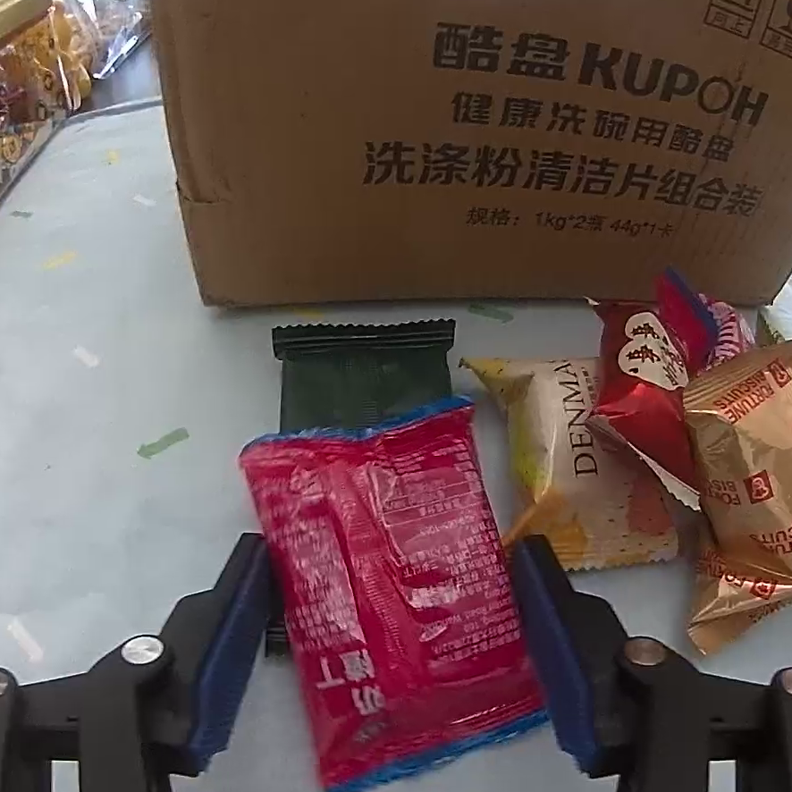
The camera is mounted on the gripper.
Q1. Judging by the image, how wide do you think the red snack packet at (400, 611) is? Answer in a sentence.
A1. I'd put it at 4.7 centimetres.

